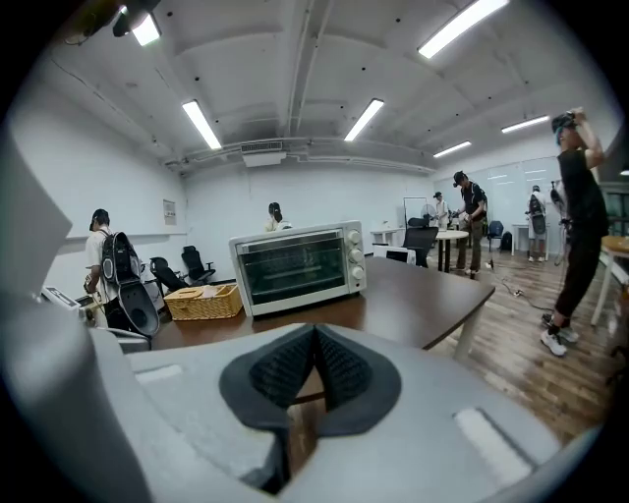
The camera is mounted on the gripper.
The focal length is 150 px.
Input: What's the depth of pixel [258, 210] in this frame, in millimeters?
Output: 3581 mm.
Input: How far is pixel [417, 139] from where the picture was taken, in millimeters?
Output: 3506 mm.
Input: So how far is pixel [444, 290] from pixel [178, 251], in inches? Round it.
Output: 173 in.
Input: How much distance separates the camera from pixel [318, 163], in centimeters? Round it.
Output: 377 cm.
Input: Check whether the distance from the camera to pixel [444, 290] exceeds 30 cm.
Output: Yes.
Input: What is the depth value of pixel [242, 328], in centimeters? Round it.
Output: 40 cm.
